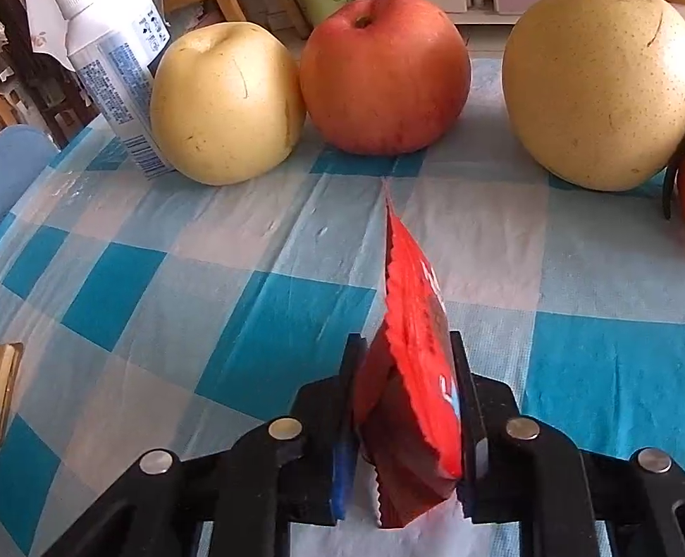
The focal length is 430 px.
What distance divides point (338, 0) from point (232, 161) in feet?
4.163

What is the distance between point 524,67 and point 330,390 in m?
0.124

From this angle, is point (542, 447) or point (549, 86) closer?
point (542, 447)

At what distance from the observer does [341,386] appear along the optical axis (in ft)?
0.308

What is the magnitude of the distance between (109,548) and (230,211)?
17.1 centimetres

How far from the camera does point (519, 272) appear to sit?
0.139 m

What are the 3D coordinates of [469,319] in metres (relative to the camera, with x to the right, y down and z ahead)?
(0.041, 0.014, 0.136)

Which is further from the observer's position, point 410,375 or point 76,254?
point 76,254

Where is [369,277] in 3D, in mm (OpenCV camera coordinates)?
(10, 0, 158)

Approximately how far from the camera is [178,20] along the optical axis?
1.331 m

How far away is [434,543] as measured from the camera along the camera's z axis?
10.0 cm

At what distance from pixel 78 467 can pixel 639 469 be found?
192mm

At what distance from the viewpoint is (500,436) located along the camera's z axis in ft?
0.241

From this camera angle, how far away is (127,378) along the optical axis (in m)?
0.165

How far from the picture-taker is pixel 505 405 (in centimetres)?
8.4

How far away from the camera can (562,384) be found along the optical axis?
113 mm

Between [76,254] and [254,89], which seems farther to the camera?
[76,254]
